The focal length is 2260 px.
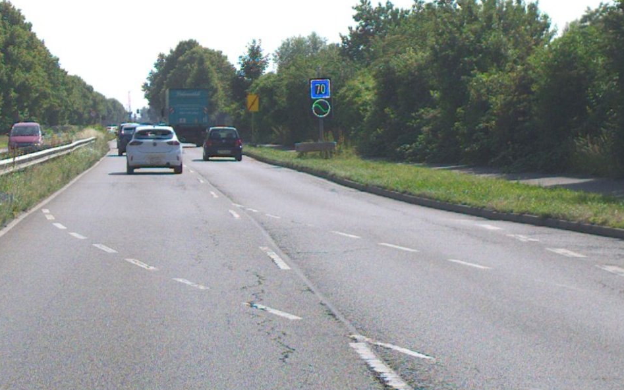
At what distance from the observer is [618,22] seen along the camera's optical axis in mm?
52540

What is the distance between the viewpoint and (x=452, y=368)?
14.3 metres

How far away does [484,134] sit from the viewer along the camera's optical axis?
69217 mm

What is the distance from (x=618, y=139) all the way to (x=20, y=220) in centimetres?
2847

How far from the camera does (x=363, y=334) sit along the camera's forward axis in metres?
16.5

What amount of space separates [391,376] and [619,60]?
46.8 m

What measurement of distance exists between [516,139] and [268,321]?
47913 mm

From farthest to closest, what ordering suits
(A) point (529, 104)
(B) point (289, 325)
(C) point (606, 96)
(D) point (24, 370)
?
(A) point (529, 104)
(C) point (606, 96)
(B) point (289, 325)
(D) point (24, 370)

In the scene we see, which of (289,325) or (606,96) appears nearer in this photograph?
(289,325)

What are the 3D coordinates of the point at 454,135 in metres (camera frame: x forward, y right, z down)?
(77.27, 4.83, -2.03)

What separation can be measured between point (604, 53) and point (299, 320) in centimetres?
4272

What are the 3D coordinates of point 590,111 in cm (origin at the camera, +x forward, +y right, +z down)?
(5942, 724, -218)

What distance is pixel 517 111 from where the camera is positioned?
66793mm

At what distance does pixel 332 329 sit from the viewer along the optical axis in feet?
55.3

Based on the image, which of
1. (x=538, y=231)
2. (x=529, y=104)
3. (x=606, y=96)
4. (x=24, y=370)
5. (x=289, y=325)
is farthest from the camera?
(x=529, y=104)

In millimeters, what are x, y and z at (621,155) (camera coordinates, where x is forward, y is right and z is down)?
(55081, 7452, -963)

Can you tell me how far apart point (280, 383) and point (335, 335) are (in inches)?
119

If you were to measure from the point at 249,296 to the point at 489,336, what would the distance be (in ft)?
11.5

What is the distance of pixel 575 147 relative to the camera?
5878cm

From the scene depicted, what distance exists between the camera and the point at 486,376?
14.0m

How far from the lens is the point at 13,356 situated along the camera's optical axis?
14.6 meters
